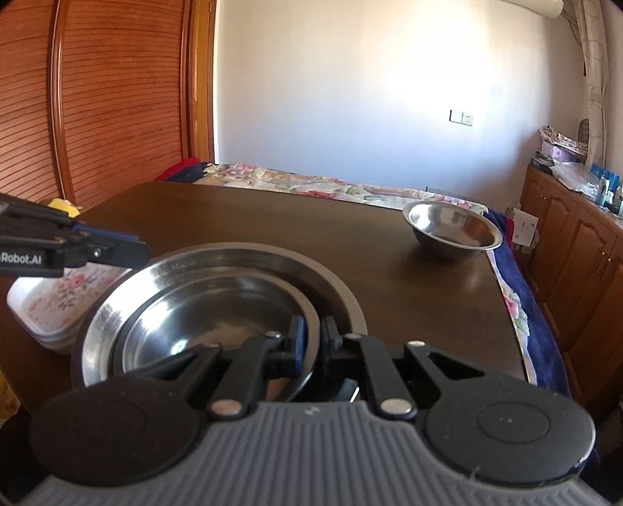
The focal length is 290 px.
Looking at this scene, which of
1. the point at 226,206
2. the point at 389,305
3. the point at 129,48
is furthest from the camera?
the point at 129,48

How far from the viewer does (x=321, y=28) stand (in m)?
1.527

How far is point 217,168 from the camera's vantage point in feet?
4.596

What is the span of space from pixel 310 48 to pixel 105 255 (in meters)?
2.098

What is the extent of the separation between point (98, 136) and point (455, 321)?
1.153 meters

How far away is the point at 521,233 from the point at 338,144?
4.593 ft

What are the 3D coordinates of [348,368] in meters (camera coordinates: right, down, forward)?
(0.010, 0.034, 0.084)

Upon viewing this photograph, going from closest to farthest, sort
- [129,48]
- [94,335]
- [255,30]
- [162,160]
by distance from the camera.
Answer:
[94,335] < [129,48] < [162,160] < [255,30]

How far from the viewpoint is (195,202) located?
0.428 metres

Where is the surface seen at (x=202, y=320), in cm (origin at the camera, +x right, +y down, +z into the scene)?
(-7.6, 4.2, 17.6)

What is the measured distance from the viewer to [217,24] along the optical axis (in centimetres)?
164.1

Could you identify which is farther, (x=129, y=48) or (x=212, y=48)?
(x=212, y=48)

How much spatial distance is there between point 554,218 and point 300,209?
1.560 m

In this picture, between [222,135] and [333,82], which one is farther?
[222,135]

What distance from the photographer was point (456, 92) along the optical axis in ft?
4.951

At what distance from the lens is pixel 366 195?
1.237 metres

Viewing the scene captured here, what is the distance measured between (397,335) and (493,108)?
78.43 inches

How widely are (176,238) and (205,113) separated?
2.101 m

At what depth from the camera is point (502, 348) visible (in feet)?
0.647

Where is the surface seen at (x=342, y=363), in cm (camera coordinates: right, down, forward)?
(0.8, 3.3, 8.4)

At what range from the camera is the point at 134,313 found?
0.145m

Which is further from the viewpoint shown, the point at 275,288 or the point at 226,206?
the point at 226,206

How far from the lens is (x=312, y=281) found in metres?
0.163
